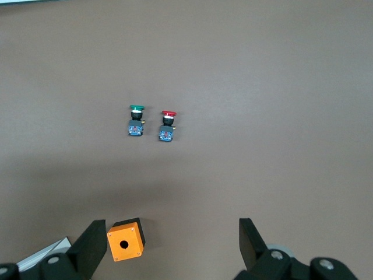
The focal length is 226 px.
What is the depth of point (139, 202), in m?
0.626
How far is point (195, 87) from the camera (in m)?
0.605
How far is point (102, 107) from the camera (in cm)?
60.7
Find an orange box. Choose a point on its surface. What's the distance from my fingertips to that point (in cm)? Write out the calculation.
Where the fingertips would meet: pixel (173, 223), depth ~ 16.4 cm
Orange box: pixel (125, 239), depth ~ 56.6 cm
Ahead = object depth - fingertip depth = 56.6 - 16.4 = 40.2 cm
Right of the fingertips ~ -14.8 cm
Down from the fingertips ~ 18.9 cm
Total distance = sqrt(ahead**2 + right**2 + down**2) = sqrt(40.2**2 + (-14.8)**2 + 18.9**2) = 46.8 cm
